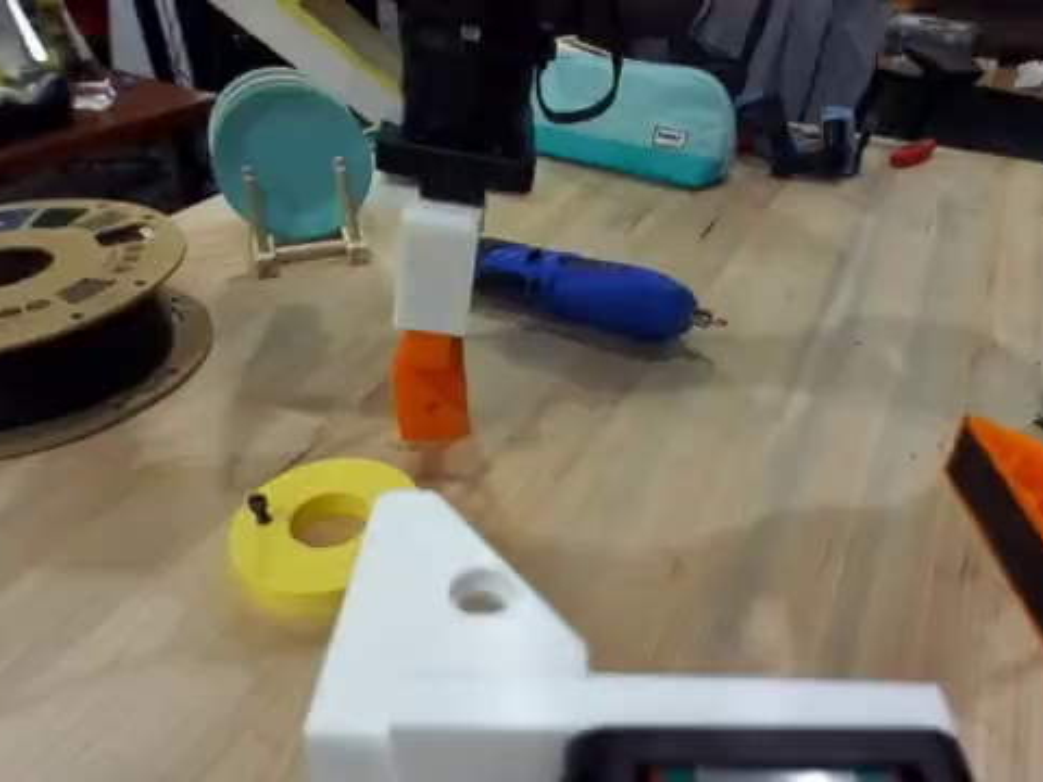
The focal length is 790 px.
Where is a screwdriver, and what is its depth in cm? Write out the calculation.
Pixel: (611, 296)
Edges: (593, 327), (606, 261)
Size in the image = √((606 − 593)² + (327 − 261)²) = 67 px
True size ≈ 4.5 cm
Depth = focal length × true size / size in the image = 790 × 4.5 / 67 = 53.1 cm
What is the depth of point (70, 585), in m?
0.36
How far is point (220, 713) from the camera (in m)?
0.31
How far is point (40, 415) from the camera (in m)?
0.44
